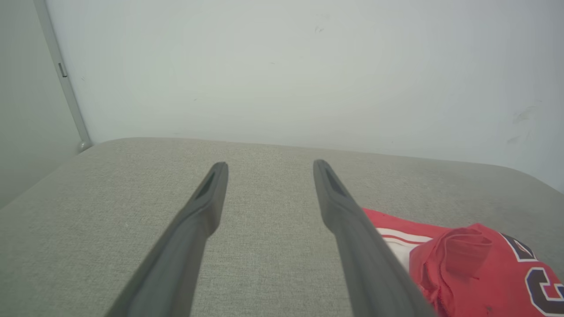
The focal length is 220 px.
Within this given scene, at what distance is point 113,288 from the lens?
199mm

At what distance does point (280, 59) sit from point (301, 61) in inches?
2.22

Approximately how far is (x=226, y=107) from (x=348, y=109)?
14.09 inches

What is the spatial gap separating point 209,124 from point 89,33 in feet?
1.213

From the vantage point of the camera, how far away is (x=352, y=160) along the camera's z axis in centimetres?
46.3

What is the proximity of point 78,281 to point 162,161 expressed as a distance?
222 millimetres

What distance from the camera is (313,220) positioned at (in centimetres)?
29.6

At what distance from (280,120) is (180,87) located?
297 mm

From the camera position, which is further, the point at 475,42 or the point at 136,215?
the point at 475,42

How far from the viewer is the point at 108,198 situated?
11.77 inches

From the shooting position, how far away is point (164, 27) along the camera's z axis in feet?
1.721

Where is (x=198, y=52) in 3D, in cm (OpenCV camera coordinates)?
(-21.4, -25.8, 55.5)

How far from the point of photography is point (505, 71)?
594mm

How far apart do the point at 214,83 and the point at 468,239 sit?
0.601m

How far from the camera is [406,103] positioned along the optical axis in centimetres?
63.5

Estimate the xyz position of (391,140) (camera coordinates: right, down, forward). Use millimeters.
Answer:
(355, -37, 693)

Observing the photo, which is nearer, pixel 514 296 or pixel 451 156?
pixel 514 296

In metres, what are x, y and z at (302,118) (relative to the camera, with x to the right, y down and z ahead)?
(0.064, -0.099, 0.649)

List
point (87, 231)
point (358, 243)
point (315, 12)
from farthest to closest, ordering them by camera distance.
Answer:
point (315, 12), point (87, 231), point (358, 243)

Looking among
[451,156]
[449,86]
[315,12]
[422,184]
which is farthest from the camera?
[451,156]

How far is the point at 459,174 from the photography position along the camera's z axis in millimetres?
465

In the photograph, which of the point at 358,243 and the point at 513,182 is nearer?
the point at 358,243

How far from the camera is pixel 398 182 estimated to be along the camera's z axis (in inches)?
15.80
